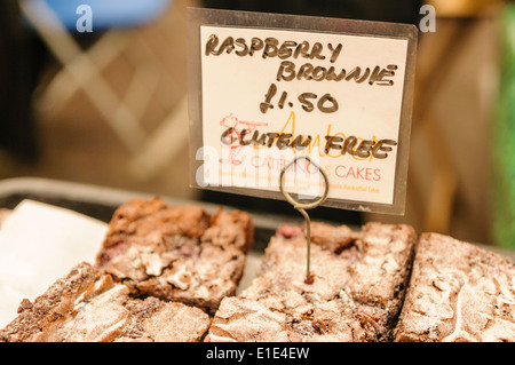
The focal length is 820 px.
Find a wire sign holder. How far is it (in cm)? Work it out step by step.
Pixel: (303, 208)
Opposite edges: (301, 156), (310, 283)
Span in the image = √((310 - 301)² + (283 - 156)²) = 127 px
Actual span ≈ 5.4 cm
Depth = focal length · actual span / span in the image = 820 · 5.4 / 127 = 34.9 cm
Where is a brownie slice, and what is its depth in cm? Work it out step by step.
Pixel: (333, 288)
Opposite edges: (205, 339), (411, 256)
Span in the image = √((411 - 205)² + (339 - 256)²) = 222 px
Actual span ≈ 9.4 cm
Depth = focal length · actual span / span in the image = 820 · 9.4 / 222 = 34.7 cm
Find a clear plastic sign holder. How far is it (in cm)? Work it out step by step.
Pixel: (261, 104)
Opposite edges: (188, 70), (410, 134)
Span in the image = √((410 - 188)² + (134 - 70)²) = 231 px
Actual span ≈ 9.5 cm
Depth = focal length · actual span / span in the image = 820 · 9.5 / 231 = 33.7 cm
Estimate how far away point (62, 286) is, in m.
0.337
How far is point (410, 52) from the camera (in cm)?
32.3
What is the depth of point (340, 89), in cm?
33.3
